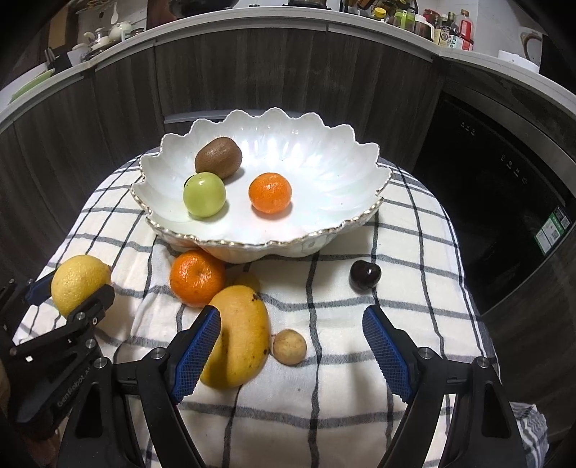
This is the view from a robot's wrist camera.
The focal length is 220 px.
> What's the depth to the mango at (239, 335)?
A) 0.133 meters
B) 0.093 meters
A
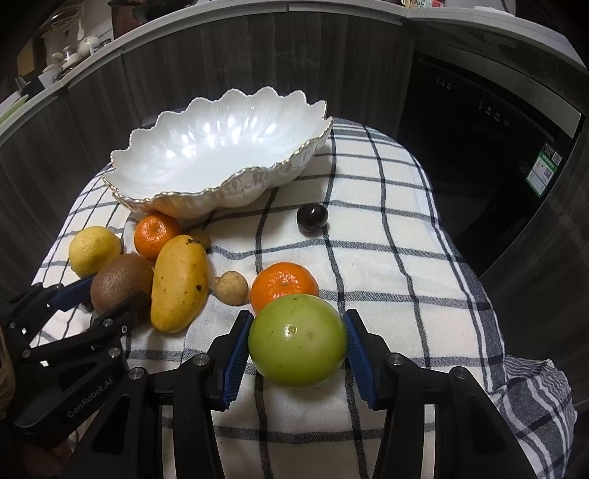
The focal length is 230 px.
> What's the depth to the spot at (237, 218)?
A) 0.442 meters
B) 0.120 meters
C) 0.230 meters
C
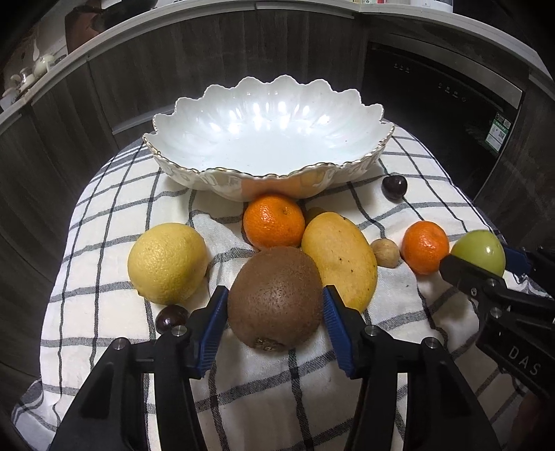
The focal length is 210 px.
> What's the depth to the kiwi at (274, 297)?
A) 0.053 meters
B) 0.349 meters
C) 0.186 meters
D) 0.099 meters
D
